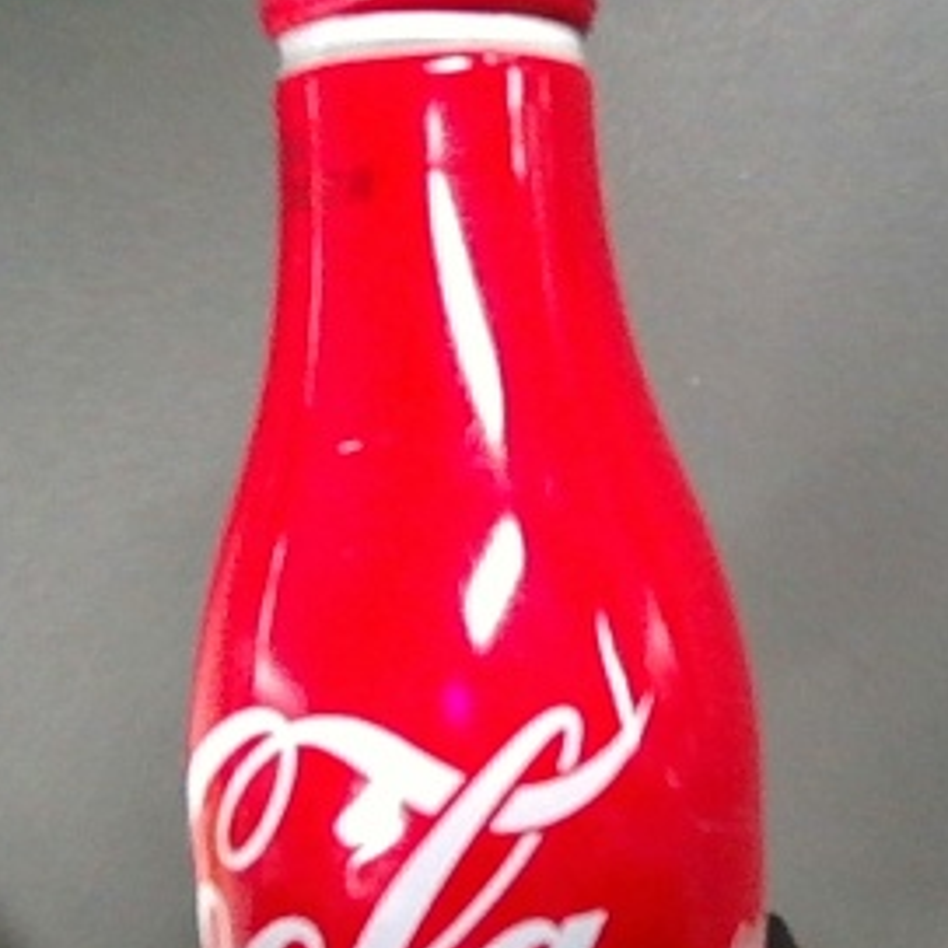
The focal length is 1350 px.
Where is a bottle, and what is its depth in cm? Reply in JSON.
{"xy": [480, 841], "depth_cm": 9.8}
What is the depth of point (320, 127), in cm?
10.4
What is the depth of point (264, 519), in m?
0.106
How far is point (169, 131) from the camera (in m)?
0.257
